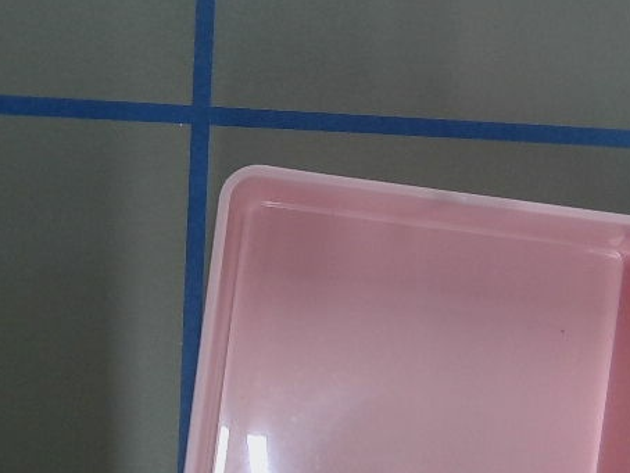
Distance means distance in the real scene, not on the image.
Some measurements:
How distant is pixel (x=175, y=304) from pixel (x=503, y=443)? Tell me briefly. Around 20.3 centimetres, point to point.
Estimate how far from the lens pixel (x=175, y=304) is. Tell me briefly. About 35.0 centimetres from the camera.
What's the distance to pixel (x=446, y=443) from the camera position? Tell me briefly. About 36.7 centimetres.
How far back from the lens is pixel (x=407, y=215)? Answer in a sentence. That's 36.0 centimetres.
